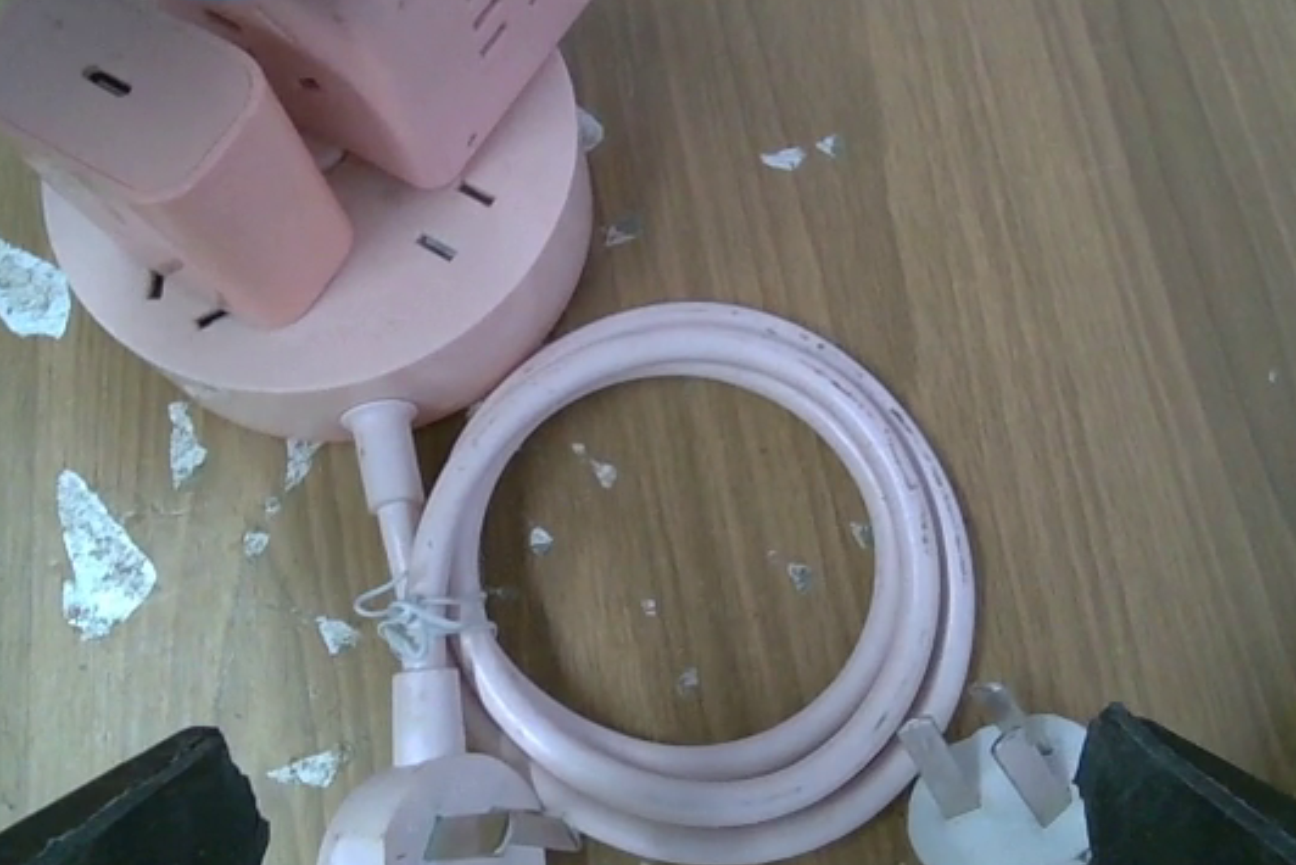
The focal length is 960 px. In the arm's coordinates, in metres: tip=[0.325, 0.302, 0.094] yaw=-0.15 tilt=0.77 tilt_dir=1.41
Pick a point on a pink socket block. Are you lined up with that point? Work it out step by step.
Pink socket block: pixel (154, 125)
Going straight down, the gripper lands at: (663, 770)
Error right in the image ≈ -0.070 m
Error up in the image ≈ 0.084 m
Image right, in the arm's axes = (cos(yaw), sin(yaw)) = (cos(-0.15), sin(-0.15)) = (0.989, -0.149)
Image up, in the arm's axes = (-sin(yaw), cos(yaw)) = (0.149, 0.989)
Move = error right × image right + error up × image up = -0.070 × (0.989, -0.149) + 0.084 × (0.149, 0.989) = (-0.057, 0.094) m
New position = tip + move = (0.325, 0.302) + (-0.057, 0.094) = (0.268, 0.396) m
Length of the move = √((-0.057)² + 0.094²) = 0.110 m
Lined up (within 0.02 m)? 0.110 ≥ 0.02, so no
